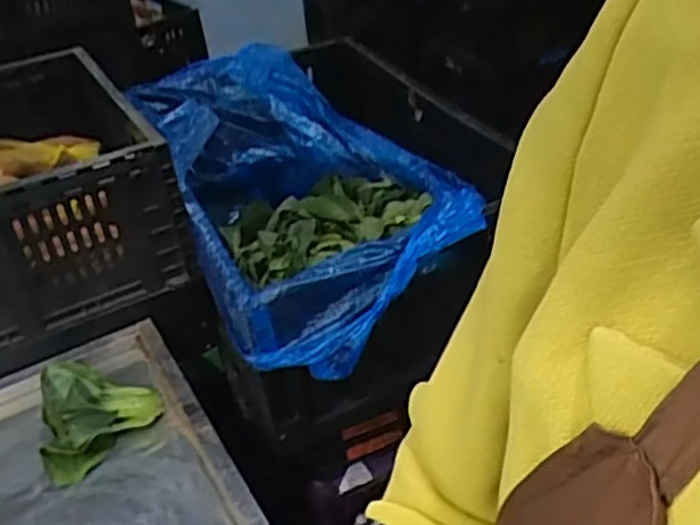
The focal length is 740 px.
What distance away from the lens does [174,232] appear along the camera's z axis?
87.1 centimetres

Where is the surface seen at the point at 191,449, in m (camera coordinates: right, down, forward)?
(-0.159, 0.188, 0.753)

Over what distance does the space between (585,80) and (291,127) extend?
92.2cm

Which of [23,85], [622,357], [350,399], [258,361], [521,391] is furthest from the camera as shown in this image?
[23,85]

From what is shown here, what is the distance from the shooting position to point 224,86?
1151 millimetres

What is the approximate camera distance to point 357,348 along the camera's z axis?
711mm

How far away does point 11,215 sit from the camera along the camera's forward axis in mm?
761

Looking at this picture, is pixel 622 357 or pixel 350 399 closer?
pixel 622 357

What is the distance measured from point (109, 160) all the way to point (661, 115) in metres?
0.654

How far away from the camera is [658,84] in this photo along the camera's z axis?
0.724 ft

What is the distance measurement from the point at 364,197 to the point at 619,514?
0.917 metres

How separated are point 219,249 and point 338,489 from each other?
15.96 inches

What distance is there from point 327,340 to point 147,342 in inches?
9.93

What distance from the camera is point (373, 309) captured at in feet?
2.352

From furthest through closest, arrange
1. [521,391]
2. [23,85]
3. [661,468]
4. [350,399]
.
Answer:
[23,85] > [350,399] > [521,391] > [661,468]

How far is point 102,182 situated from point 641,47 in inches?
26.45

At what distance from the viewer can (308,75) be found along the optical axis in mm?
1216

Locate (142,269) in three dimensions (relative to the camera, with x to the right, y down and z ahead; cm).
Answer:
(-24.2, 0.9, 88.1)

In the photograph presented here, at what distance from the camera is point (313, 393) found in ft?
2.651

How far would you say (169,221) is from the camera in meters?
0.861

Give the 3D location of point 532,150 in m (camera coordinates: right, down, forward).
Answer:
(0.069, -0.042, 0.278)

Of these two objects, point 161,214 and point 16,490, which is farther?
point 161,214

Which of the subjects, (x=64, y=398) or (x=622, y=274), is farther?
(x=64, y=398)
